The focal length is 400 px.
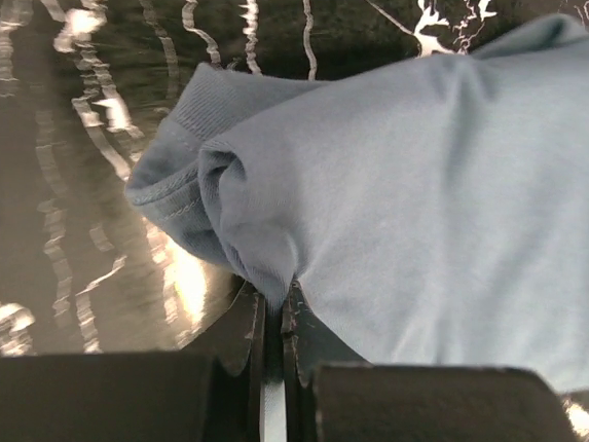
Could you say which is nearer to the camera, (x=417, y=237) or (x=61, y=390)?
(x=61, y=390)

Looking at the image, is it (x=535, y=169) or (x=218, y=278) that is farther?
(x=218, y=278)

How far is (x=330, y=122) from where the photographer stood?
132mm

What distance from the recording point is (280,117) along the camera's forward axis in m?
0.126

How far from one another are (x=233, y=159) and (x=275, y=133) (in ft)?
0.051

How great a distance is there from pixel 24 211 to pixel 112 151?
2.21 inches

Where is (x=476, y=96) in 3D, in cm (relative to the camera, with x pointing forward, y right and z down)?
(15.1, 6.7, -4.6)

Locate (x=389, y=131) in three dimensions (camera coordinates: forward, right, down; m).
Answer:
(0.138, 0.032, -0.031)

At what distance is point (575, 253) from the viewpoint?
0.665ft

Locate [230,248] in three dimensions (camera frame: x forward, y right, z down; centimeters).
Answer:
(11.9, -1.9, 0.8)

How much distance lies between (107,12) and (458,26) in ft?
0.528

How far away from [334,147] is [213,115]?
0.040 metres

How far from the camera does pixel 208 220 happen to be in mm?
126

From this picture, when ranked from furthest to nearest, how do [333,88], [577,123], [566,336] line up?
1. [566,336]
2. [577,123]
3. [333,88]

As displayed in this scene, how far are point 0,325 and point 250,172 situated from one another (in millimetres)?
195

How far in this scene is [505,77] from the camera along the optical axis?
158mm

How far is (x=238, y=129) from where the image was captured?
12.1 centimetres

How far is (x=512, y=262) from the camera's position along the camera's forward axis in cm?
18.2

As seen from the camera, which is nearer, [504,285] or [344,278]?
[344,278]

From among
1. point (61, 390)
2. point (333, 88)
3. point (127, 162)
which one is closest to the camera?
point (61, 390)

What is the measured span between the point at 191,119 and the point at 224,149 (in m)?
0.019

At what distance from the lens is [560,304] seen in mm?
209

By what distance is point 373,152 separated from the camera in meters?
0.138
